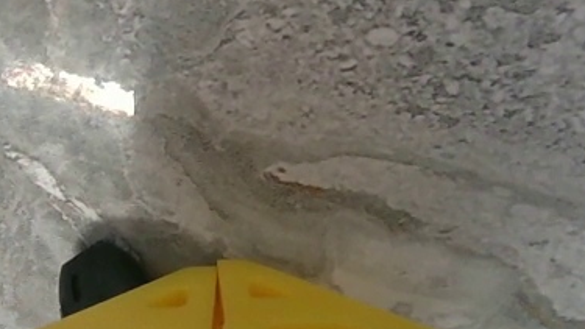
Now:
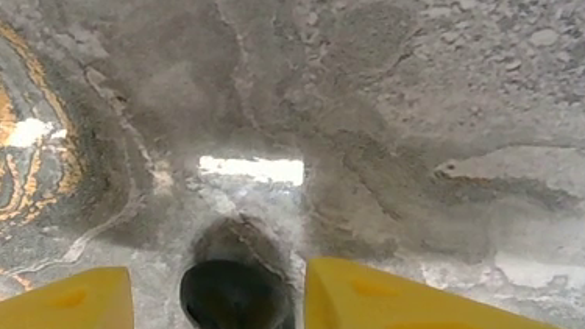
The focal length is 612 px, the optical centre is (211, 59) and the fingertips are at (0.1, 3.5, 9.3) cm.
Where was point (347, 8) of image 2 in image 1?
out of view
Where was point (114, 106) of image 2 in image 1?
out of view
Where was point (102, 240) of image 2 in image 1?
out of view
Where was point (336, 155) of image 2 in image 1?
[156, 141]
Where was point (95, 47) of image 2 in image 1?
out of view
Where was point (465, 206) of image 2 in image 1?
[298, 215]
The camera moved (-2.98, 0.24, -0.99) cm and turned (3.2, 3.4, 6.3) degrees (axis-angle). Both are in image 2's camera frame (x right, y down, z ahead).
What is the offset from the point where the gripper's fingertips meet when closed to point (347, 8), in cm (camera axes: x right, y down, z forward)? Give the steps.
Same point in image 1: out of view, so can't triangulate
Depth by eye ≈ 8.3 cm
Right of the camera = (x - centre x) * depth / focal length = (347 - 211) * 8.3 / 612 = 1.8 cm
Down from the camera = (y - centre y) * depth / focal length = (8 - 59) * 8.3 / 612 = -0.7 cm
From the fingertips = (right, down, depth) - fingertips = (1.8, -0.7, 8.3) - (0.1, 3.5, 9.3) = (1.7, -4.2, -1.0) cm
Is that point where the fingertips would close? no
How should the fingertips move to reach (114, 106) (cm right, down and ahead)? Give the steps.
Same point in image 1: out of view, so can't triangulate
Depth by eye ≈ 9.2 cm
Right of the camera = (x - centre x) * depth / focal length = (114 - 211) * 9.2 / 612 = -1.5 cm
Down from the camera = (y - centre y) * depth / focal length = (106 - 59) * 9.2 / 612 = 0.7 cm
From the fingertips = (right, down, depth) - fingertips = (-1.5, 0.7, 9.2) - (0.1, 3.5, 9.3) = (-1.6, -2.8, -0.1) cm
Is that point where the fingertips would close? no
